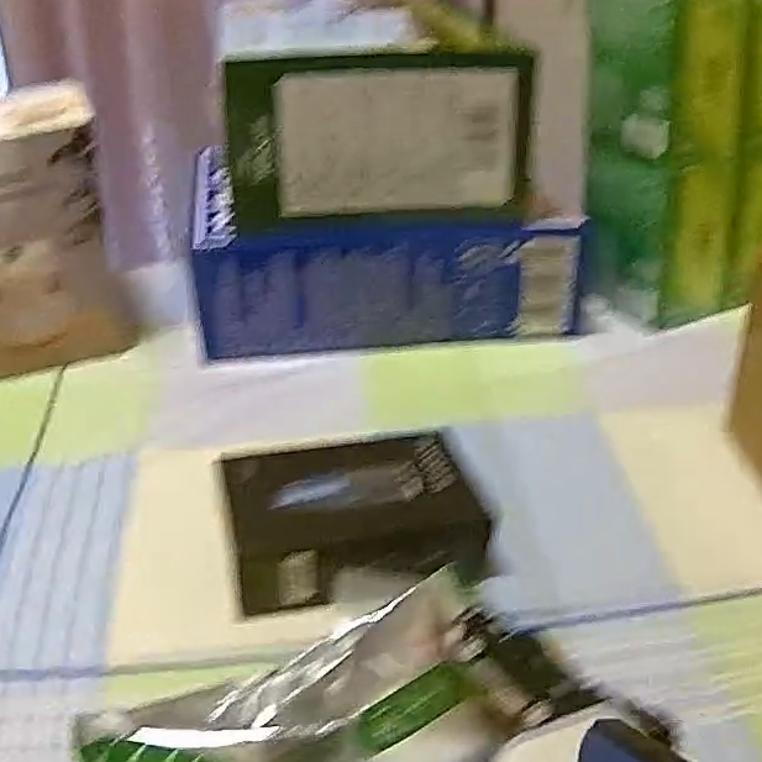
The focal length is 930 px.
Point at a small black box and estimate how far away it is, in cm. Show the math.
Pixel: (397, 504)
Endpoints: (233, 537), (480, 500)
Apparent size = sqrt((480 - 233)^2 + (537 - 500)^2) = 250 px
True size ≈ 12.2 cm
Depth = focal length * true size / apparent size = 930 * 12.2 / 250 = 45.4 cm
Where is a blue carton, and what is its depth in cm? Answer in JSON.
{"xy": [320, 287], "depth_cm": 61.3}
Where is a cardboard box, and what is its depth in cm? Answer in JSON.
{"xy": [355, 108], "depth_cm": 54.1}
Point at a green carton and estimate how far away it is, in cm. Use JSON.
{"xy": [663, 36], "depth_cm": 52.7}
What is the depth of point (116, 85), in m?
1.444
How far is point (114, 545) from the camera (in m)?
0.502
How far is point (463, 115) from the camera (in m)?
0.546
